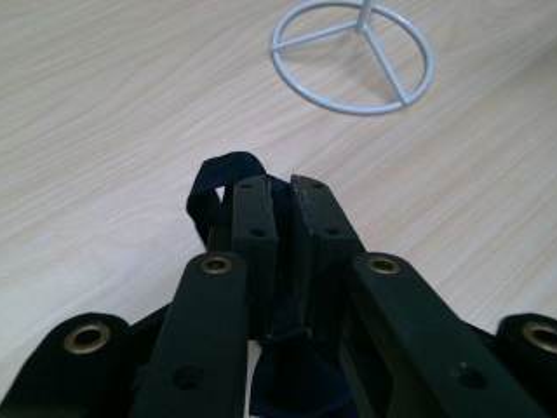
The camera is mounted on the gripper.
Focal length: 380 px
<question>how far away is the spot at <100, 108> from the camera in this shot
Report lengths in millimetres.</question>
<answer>Roughly 274 millimetres</answer>
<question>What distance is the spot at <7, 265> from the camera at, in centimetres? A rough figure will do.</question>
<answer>Roughly 22 centimetres</answer>
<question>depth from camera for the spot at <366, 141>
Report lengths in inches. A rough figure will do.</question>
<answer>Roughly 11 inches</answer>
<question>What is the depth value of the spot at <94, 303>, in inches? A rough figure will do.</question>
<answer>Roughly 8 inches</answer>
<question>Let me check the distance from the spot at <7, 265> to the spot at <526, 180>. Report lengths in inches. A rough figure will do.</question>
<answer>Roughly 14 inches</answer>
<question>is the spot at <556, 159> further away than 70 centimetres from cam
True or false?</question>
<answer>False</answer>
